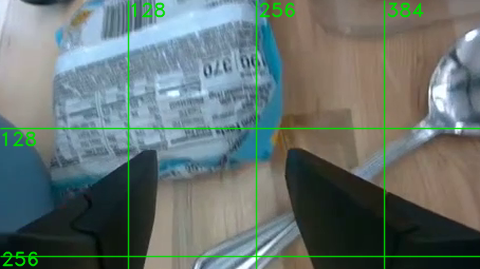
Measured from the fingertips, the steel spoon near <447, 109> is 9.1 centimetres away.
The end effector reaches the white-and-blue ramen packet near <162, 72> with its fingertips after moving 2.5 centimetres to the left, 1.8 centimetres up and 5.3 centimetres forward.
